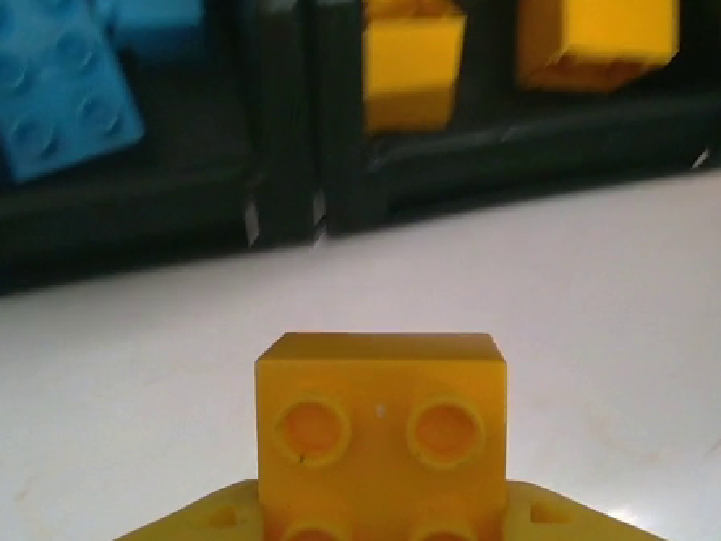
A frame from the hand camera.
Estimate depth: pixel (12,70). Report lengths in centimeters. 15.2
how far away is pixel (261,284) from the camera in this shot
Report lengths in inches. 7.2
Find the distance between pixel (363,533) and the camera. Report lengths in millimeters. 77
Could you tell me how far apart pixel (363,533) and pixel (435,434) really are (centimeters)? 1.5
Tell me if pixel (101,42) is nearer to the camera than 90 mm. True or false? False
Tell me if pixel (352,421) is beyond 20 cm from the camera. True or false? False
